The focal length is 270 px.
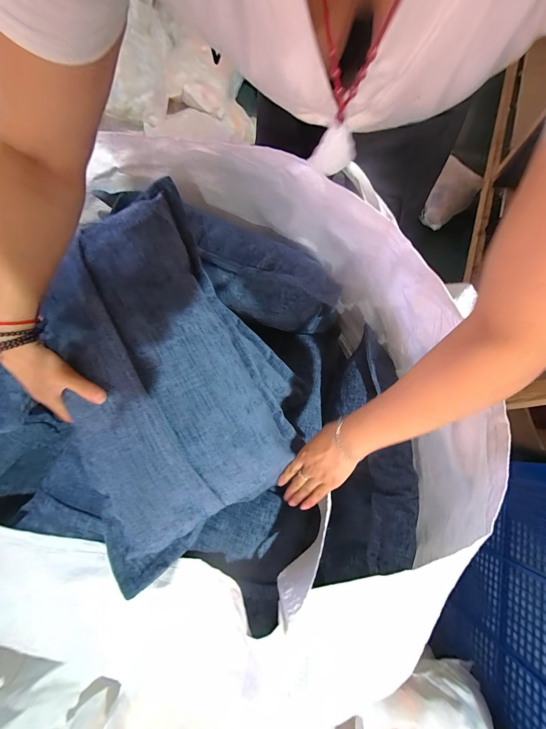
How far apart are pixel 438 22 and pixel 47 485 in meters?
0.691

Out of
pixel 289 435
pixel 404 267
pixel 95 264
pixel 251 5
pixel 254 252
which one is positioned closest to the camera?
pixel 251 5

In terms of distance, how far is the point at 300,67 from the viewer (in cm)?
19.1

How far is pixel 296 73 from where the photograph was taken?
19.7 cm

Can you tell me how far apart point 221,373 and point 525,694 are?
2.895ft

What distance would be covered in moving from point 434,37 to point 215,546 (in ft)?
1.974

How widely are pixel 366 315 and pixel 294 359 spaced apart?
8.73 inches

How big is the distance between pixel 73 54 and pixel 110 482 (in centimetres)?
41.3

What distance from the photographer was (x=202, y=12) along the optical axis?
0.170 metres

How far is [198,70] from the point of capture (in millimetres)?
1243

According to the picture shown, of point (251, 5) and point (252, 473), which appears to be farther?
point (252, 473)

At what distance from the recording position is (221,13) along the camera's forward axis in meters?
0.170

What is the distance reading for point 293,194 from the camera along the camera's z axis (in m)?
0.492

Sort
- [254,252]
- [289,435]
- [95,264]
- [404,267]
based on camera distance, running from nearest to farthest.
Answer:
[95,264], [404,267], [289,435], [254,252]

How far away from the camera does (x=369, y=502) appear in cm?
43.9

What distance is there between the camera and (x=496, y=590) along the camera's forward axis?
654 millimetres

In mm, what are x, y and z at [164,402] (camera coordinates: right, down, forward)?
(-137, 48, 336)

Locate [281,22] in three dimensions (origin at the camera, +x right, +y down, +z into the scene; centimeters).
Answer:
(0.6, -21.8, 17.0)

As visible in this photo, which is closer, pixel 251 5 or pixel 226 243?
pixel 251 5

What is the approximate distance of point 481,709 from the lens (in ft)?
1.762

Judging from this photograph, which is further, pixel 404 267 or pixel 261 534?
pixel 261 534

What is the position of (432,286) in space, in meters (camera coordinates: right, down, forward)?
(0.216, -0.106, 0.361)

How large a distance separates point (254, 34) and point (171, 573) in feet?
1.960
